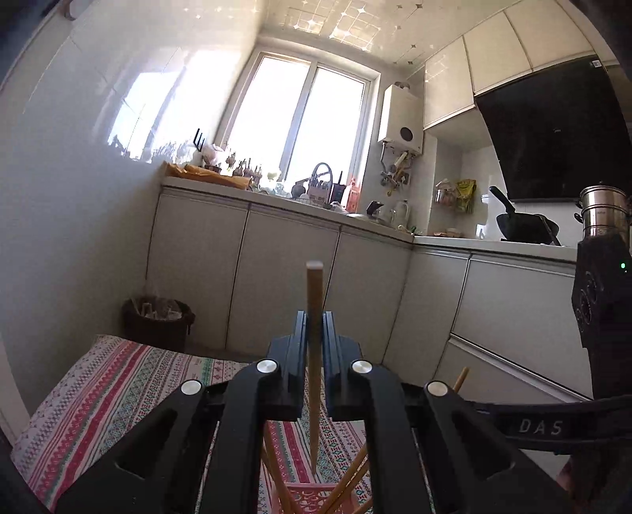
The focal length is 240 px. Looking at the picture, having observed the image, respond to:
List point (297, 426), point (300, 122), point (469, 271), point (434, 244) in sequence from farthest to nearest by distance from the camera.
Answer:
point (300, 122) > point (434, 244) > point (469, 271) > point (297, 426)

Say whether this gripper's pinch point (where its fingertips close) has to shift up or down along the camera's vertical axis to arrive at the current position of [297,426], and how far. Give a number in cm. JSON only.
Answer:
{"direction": "down", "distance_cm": 25.0}

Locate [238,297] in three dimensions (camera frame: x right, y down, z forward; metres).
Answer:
(-0.315, 0.156, 0.954)

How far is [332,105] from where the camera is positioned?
164.1 cm

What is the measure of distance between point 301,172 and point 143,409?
5.315 ft

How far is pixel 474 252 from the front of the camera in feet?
2.521

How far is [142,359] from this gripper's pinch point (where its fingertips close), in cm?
45.9

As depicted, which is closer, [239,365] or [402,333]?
[239,365]

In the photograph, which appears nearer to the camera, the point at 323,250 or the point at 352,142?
the point at 323,250

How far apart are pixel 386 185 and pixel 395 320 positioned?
3.219 ft

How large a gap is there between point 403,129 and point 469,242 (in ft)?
3.667

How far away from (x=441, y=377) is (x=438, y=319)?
242 millimetres

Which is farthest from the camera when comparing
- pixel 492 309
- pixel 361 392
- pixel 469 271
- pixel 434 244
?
pixel 434 244

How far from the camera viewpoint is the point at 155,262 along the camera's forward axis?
84.4 cm

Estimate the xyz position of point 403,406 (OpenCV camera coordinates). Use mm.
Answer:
(25, 42, 57)

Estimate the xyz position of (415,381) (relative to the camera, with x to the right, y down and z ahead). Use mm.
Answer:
(439, 539, 909)

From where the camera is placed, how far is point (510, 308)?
0.575 metres

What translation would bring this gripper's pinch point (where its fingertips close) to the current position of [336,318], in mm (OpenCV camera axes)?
(95, 237, 952)

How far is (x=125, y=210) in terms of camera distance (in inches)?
22.51

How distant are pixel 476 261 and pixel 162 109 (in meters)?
1.237

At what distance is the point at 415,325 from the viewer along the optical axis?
3.330 feet

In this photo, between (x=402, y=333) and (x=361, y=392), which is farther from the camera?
(x=402, y=333)

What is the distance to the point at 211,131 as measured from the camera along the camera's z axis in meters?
1.311

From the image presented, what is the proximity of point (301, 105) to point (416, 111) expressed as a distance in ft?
2.863

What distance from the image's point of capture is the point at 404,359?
40.33 inches

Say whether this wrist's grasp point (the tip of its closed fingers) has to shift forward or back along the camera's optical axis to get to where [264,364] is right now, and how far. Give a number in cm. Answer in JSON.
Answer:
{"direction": "back", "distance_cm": 5.3}

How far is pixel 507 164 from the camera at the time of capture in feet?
3.086
